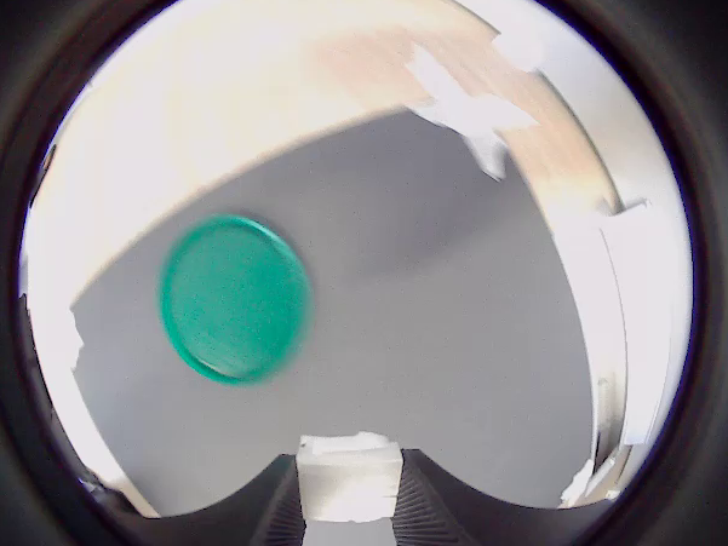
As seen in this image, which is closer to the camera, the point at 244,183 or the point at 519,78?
the point at 244,183

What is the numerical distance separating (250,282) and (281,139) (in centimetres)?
8.6

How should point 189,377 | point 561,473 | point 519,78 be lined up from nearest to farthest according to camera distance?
1. point 189,377
2. point 561,473
3. point 519,78

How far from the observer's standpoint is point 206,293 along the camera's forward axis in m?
0.165

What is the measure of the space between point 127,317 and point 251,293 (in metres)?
0.092

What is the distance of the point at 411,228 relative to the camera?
7.35 inches

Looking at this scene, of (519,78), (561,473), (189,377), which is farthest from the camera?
(519,78)

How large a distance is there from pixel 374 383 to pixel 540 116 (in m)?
0.255

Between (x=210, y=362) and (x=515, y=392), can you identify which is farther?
(x=515, y=392)

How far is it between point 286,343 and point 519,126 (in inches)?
8.91

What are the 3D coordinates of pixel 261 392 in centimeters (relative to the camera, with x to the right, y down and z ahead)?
(-5.4, 6.3, 16.5)

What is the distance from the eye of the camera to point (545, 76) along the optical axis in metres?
0.237

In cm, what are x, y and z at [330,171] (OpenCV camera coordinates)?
(-1.9, -5.7, 18.5)

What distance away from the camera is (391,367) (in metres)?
0.176

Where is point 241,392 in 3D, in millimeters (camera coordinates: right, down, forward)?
(-66, 64, 164)

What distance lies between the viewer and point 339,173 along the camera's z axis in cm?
18.5

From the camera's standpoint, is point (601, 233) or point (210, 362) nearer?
point (210, 362)

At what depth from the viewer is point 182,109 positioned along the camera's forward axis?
17.8 centimetres

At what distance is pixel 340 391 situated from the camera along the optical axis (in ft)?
0.562

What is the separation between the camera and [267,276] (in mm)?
170

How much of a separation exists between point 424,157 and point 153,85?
0.251m

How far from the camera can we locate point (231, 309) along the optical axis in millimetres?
166

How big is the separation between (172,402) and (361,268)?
0.139 meters
